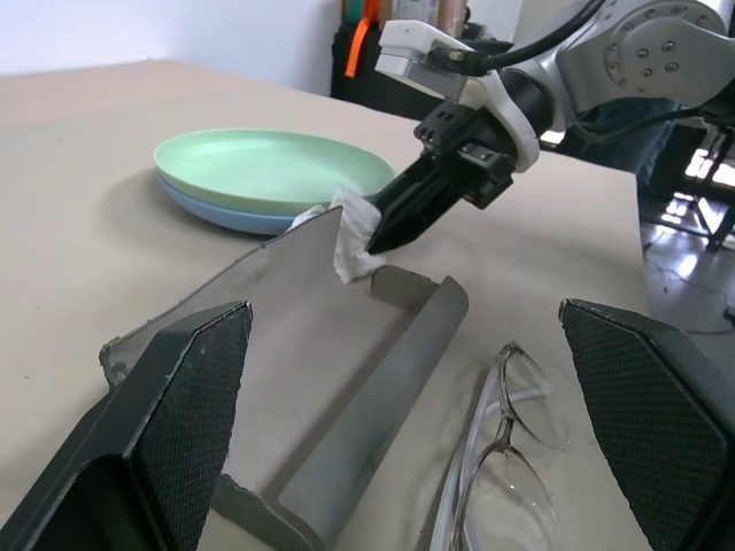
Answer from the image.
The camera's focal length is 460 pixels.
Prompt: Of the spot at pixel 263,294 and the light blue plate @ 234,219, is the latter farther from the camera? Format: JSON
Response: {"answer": true}

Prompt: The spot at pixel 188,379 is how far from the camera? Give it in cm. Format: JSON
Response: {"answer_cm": 6.9}

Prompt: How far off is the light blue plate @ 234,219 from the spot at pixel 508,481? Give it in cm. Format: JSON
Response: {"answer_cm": 24.1}

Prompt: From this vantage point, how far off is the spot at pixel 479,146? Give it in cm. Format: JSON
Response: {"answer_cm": 26.2}

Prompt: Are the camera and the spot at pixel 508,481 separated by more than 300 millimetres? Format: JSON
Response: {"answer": false}

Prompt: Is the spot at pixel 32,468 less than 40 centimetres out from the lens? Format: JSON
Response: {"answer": true}

